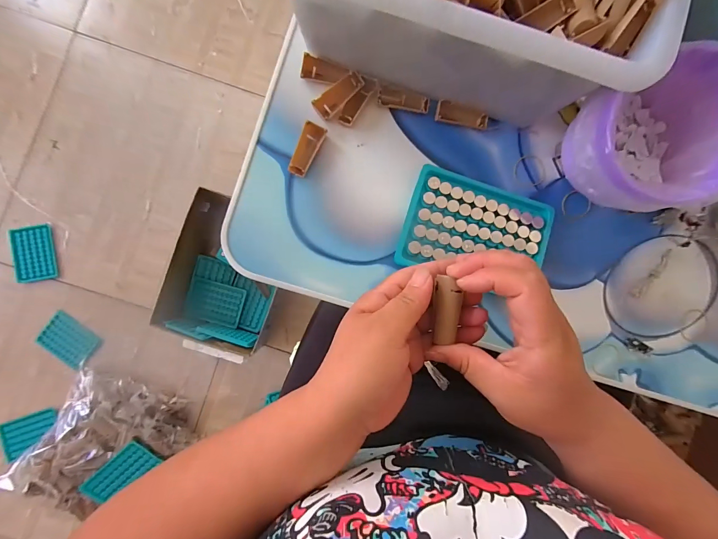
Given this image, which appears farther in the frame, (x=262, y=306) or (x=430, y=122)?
(x=262, y=306)

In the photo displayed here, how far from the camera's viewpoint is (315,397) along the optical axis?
19.8cm

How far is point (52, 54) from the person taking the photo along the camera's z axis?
870 millimetres

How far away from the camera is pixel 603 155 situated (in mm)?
243

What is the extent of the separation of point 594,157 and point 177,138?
0.913 m

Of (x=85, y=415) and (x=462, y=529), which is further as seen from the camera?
(x=85, y=415)

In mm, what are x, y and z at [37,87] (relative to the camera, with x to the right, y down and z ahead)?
(-859, -486, 859)

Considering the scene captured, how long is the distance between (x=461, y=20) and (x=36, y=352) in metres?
1.106

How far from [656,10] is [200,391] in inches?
37.40

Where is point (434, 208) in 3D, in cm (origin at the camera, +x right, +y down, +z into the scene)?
(7.1, -5.7, 30.1)

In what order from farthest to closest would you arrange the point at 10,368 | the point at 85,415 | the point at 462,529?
the point at 10,368, the point at 85,415, the point at 462,529

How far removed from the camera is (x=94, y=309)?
0.799 metres

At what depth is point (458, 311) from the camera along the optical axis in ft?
0.758

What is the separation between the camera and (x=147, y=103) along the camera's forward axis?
845mm

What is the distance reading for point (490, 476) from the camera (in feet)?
0.677

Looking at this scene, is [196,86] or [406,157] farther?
[196,86]

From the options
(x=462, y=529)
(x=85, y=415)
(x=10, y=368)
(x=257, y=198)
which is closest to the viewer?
(x=462, y=529)

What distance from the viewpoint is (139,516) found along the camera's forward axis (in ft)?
0.675

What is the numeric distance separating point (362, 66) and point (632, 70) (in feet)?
0.699

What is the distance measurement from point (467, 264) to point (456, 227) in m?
0.088

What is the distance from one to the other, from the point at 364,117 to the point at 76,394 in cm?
88.0

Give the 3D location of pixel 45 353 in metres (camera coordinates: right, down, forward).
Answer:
(-0.784, 0.210, 0.806)

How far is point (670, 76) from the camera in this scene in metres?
0.276
